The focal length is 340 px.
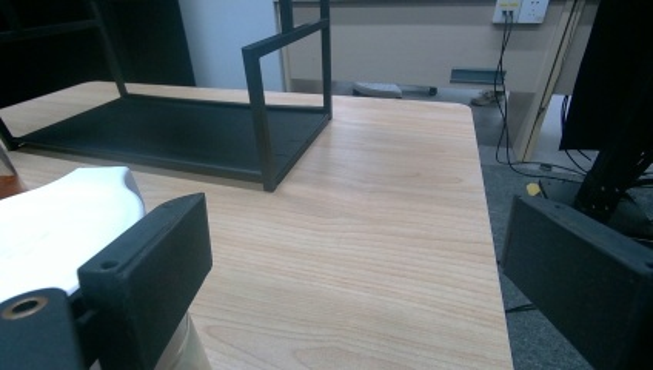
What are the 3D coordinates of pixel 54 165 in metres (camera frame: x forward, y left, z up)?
(0.445, 0.363, 0.028)

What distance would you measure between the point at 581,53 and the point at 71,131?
5.504 feet

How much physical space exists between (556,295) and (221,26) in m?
1.881

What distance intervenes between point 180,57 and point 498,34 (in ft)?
4.460

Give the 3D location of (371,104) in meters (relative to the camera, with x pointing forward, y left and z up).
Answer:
(0.592, -0.082, 0.146)

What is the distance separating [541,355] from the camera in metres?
0.837

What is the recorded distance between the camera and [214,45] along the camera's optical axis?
5.655 feet

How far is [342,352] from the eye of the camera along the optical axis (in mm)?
206

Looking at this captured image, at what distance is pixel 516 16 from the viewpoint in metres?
1.314

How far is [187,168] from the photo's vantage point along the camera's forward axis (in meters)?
0.408

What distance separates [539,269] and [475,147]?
1.273 ft

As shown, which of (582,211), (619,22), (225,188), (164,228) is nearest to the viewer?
(164,228)

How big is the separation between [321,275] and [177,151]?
28.1 centimetres

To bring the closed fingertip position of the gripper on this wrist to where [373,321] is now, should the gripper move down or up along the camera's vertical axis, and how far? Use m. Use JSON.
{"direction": "down", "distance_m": 0.082}

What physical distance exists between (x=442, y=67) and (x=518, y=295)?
3.288 ft

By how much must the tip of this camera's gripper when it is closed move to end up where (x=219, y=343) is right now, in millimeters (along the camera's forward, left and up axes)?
(102, 77, -92)

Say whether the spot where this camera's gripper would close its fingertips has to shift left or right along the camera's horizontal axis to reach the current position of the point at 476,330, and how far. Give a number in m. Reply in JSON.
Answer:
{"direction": "right", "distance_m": 0.088}

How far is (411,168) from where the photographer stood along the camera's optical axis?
396 millimetres

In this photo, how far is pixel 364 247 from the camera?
286 millimetres

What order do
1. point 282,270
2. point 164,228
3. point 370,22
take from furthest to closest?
point 370,22, point 282,270, point 164,228

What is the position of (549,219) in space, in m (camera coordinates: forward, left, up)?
(0.080, -0.054, -0.008)

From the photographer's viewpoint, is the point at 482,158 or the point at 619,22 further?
the point at 482,158

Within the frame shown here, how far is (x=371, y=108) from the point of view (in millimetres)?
572

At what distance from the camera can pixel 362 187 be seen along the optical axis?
36.7 cm

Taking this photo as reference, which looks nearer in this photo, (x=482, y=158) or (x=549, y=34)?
(x=549, y=34)

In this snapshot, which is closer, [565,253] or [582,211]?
[565,253]

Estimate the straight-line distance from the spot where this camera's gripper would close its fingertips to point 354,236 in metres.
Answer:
0.190
